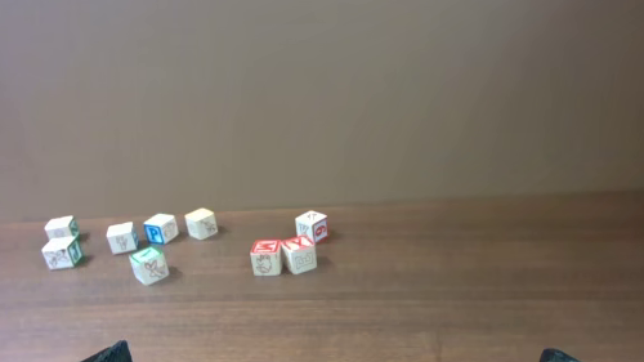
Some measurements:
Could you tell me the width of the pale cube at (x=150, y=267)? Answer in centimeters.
3.5
